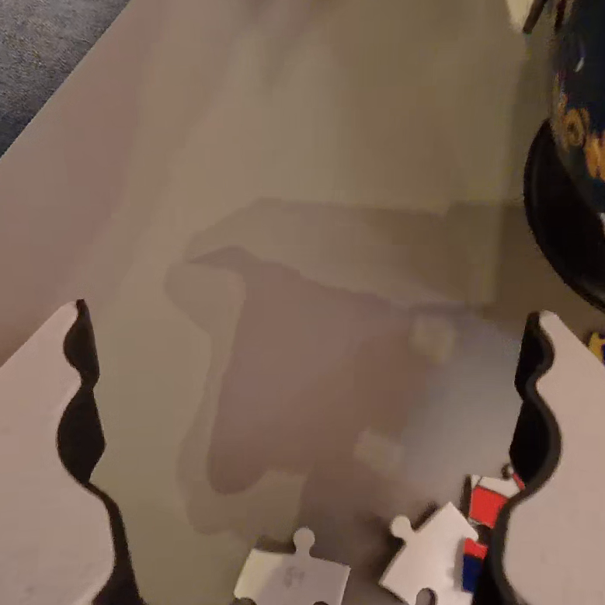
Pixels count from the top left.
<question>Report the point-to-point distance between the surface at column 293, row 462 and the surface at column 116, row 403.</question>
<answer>5.2 centimeters</answer>
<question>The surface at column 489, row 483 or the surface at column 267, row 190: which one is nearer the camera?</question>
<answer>the surface at column 489, row 483</answer>
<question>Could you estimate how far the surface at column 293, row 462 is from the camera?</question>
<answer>16.8 centimeters</answer>
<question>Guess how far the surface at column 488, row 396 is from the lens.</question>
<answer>17.6 centimeters</answer>
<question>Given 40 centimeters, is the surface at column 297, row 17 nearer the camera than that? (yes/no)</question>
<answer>yes</answer>
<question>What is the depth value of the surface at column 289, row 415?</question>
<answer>17.3 centimeters</answer>
